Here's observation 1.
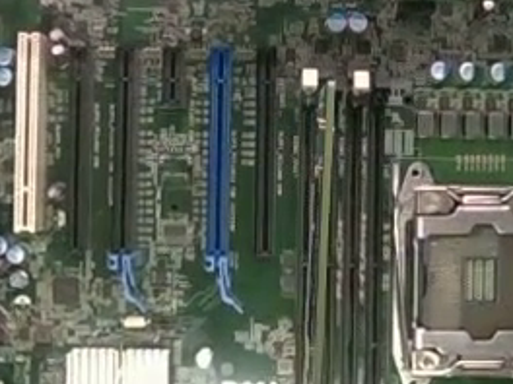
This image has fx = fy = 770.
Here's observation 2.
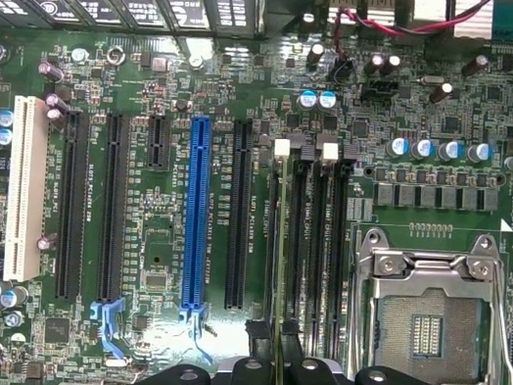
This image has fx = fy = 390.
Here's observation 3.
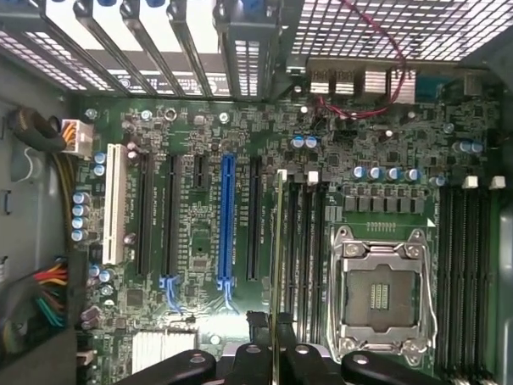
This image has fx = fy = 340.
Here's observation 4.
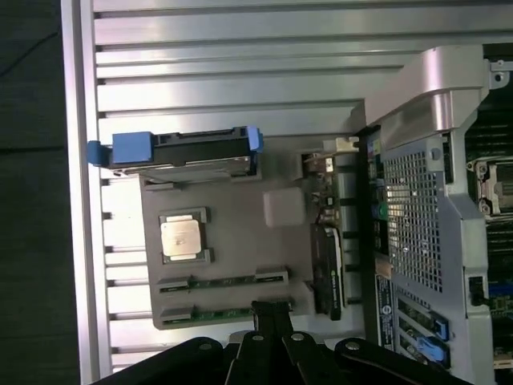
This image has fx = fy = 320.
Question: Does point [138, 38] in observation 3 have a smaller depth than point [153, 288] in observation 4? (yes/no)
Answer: Yes.

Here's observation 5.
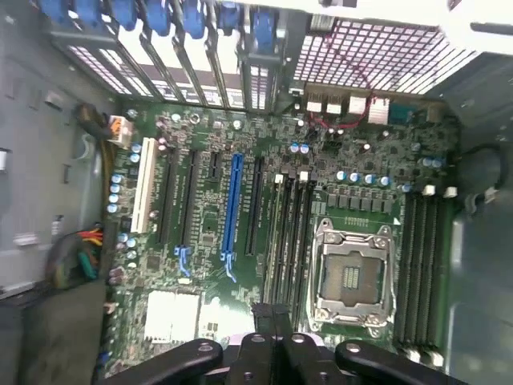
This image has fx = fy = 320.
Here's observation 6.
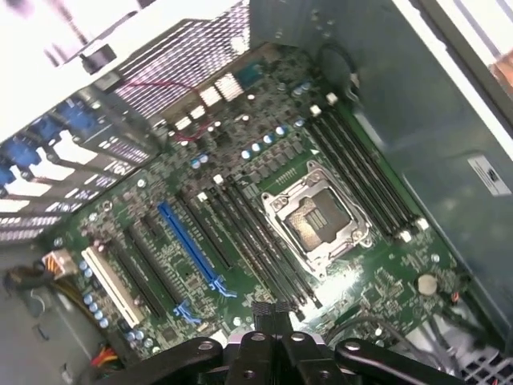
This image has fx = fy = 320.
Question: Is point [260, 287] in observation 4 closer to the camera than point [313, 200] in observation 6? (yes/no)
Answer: No.

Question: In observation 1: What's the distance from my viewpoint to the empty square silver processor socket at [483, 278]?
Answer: Approx. 33.7 cm.

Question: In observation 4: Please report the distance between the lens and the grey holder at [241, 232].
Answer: Approx. 36.8 cm.

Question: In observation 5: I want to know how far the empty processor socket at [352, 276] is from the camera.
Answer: Approx. 28.8 cm.

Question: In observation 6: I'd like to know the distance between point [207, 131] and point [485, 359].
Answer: Approx. 35.3 cm.

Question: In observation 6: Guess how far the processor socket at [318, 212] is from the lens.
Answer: Approx. 31.0 cm.

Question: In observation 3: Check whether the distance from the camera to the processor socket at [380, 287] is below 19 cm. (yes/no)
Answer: No.

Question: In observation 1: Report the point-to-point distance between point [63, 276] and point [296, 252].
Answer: Approx. 10.3 cm.

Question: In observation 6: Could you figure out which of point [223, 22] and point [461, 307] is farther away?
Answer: Point [461, 307].

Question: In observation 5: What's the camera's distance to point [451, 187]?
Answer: Approx. 27.9 cm.

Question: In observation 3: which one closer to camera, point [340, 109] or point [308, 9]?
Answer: Point [308, 9].

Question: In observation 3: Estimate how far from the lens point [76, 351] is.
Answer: Approx. 22.0 cm.

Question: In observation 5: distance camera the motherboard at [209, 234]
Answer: Approx. 29.2 cm.

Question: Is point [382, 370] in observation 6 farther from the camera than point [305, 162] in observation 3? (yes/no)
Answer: No.

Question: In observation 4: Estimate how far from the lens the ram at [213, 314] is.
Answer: Approx. 35.9 cm.

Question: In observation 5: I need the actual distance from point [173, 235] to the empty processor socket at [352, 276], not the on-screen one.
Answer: Approx. 16.8 cm.

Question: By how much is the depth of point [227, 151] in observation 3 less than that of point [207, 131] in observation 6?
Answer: 6.3 cm.

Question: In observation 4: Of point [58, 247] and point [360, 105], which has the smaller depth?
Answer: Point [360, 105].

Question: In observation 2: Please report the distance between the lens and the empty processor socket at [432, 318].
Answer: Approx. 18.8 cm.

